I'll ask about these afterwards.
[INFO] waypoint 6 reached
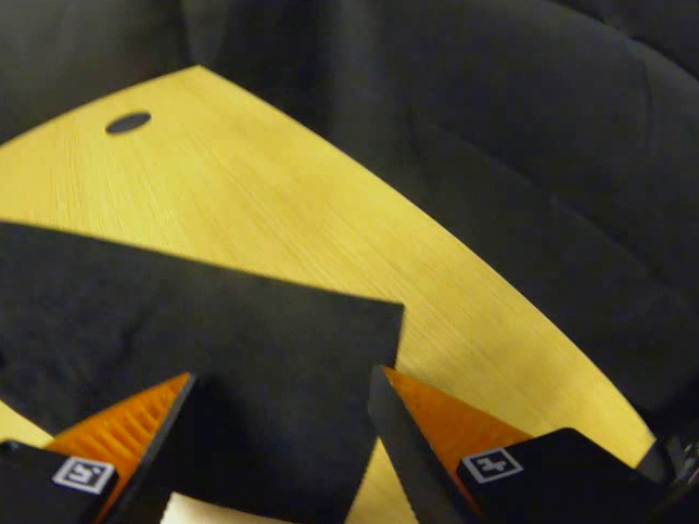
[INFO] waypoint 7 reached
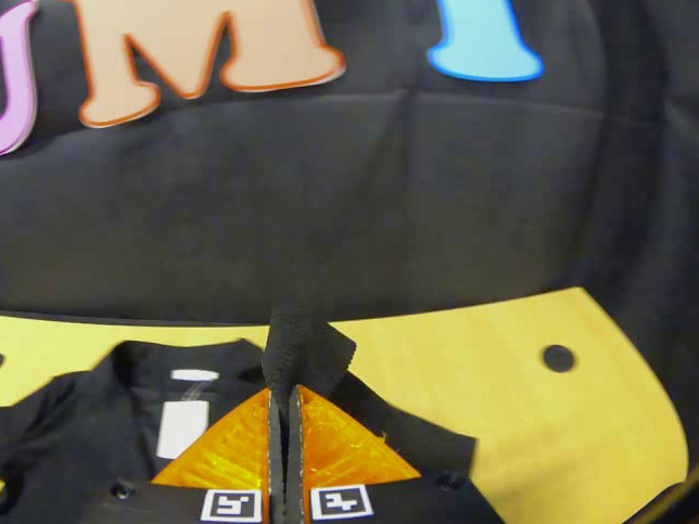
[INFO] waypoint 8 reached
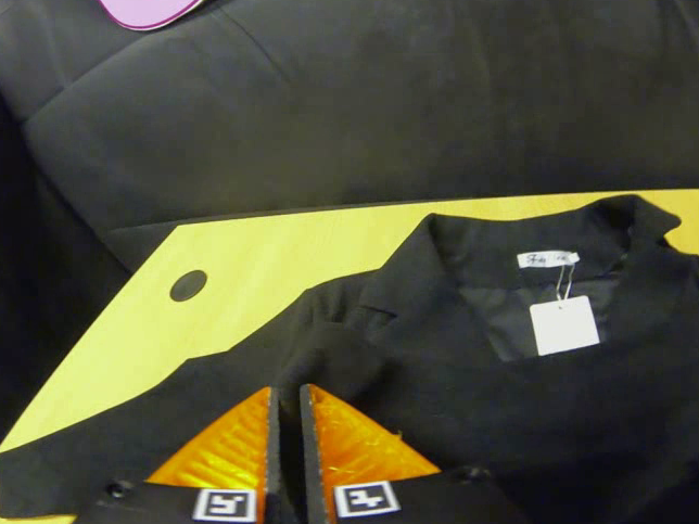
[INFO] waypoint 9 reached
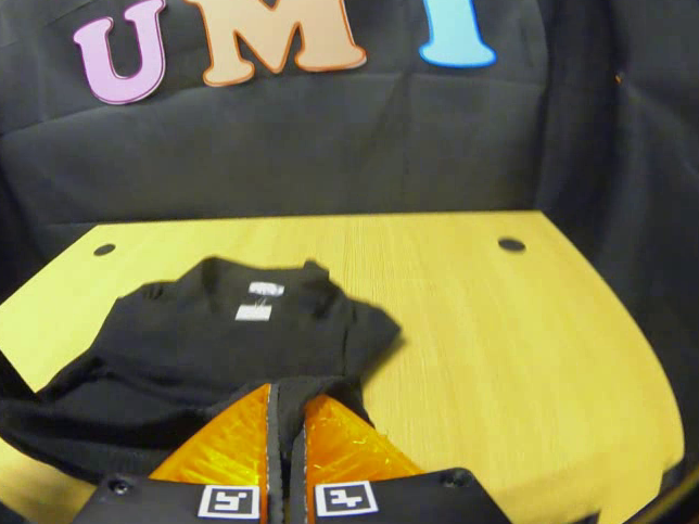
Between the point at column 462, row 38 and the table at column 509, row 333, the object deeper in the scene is the point at column 462, row 38.
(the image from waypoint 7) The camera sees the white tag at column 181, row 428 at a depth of 27.2 centimeters.
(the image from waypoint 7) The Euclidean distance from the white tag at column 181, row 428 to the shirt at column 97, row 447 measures 9.0 centimeters.
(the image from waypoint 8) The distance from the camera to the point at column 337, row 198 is 48.4 centimeters.
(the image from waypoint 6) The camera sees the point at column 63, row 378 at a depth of 12.1 centimeters.
